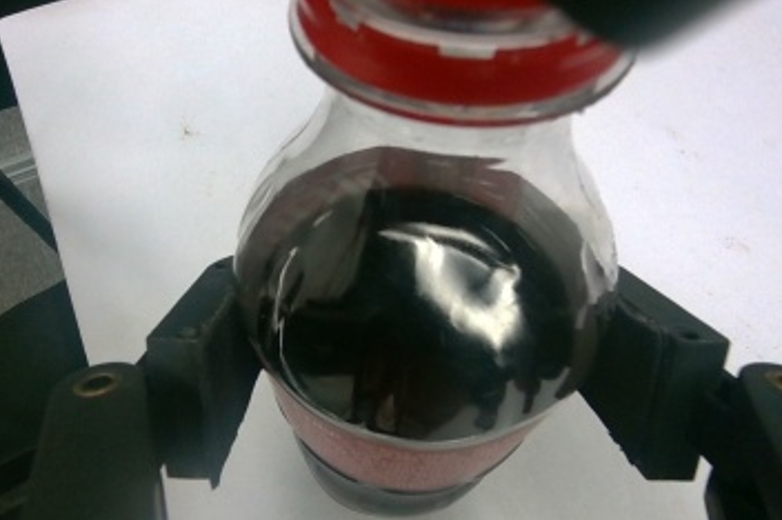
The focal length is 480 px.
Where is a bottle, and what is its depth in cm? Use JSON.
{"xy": [427, 270], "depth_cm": 6.5}
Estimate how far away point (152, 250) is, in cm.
24.0
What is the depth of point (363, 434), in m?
0.074
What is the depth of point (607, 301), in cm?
7.8
